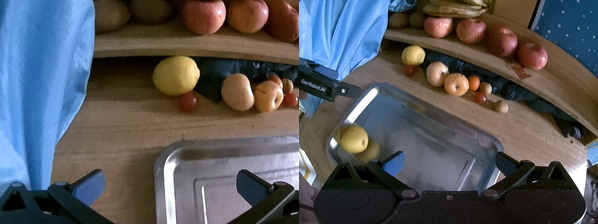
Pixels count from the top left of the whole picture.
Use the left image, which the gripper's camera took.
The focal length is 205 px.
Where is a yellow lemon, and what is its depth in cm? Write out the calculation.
Pixel: (175, 75)
Endpoints: (152, 78), (199, 74)
Size in the image = sqrt((199 - 152)^2 + (78 - 74)^2) = 47 px
Actual size: about 6.4 cm
Depth = focal length * actual size / size in the image = 205 * 6.4 / 47 = 27.9 cm
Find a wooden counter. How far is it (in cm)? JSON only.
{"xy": [124, 129], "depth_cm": 25.9}
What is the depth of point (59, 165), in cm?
22.3
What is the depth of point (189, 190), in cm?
22.2
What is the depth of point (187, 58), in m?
0.263
